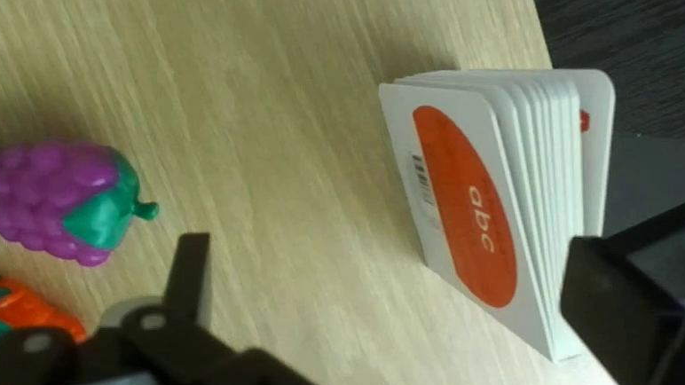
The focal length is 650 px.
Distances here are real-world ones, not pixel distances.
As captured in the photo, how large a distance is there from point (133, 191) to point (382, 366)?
0.152 metres

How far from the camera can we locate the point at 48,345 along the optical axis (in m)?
0.101

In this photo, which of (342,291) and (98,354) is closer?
(98,354)

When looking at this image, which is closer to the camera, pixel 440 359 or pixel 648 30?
pixel 440 359

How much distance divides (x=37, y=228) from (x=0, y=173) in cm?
2.5

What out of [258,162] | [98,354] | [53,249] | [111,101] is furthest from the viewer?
[258,162]

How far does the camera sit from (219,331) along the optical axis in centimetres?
29.2

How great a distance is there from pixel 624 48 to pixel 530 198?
118.5 cm

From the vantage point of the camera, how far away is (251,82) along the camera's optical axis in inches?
10.74

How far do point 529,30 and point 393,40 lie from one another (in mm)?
65

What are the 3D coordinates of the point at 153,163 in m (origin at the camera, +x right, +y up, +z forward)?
(-0.080, 0.012, 0.268)

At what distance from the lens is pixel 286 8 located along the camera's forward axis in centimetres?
27.1

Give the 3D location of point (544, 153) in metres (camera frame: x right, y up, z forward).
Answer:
(0.061, 0.012, 0.205)

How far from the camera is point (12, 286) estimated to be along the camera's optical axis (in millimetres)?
241

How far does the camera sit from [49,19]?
0.807 ft

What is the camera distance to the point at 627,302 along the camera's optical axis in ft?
0.459

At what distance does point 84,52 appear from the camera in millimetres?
252

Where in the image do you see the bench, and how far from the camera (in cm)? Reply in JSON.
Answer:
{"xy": [234, 17], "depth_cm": 26.5}
